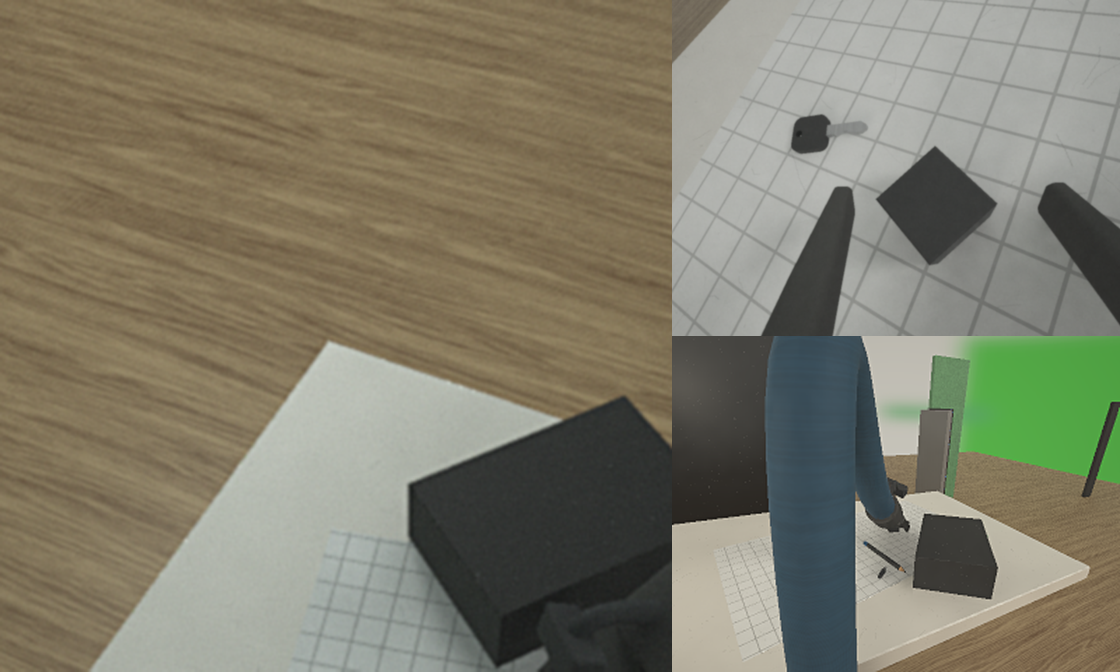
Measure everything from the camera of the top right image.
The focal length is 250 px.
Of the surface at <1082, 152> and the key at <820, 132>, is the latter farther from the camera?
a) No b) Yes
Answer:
b
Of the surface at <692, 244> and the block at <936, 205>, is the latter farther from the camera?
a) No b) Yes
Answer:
a
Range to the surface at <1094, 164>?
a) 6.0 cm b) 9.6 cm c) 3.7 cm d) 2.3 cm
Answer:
b
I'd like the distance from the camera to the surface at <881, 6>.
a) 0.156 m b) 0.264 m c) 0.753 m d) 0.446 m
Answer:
a
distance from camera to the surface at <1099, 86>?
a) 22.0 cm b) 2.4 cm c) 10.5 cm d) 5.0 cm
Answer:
c
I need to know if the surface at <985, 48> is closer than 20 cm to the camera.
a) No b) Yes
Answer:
b
